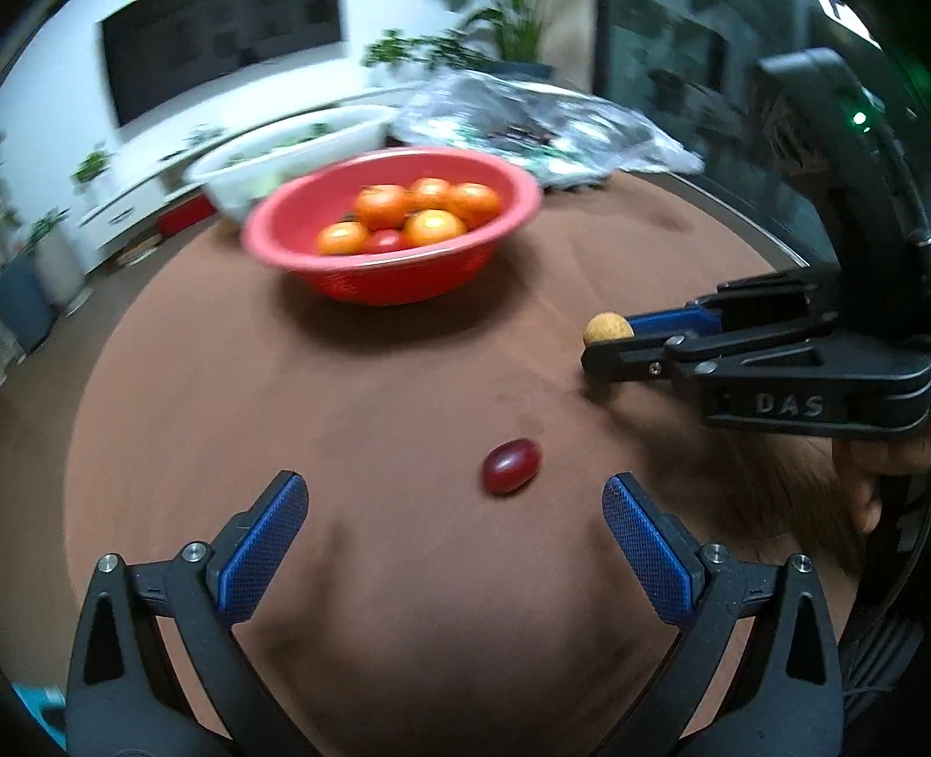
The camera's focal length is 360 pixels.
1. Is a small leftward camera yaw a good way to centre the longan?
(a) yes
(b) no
(b) no
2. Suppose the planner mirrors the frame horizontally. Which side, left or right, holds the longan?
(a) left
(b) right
(a) left
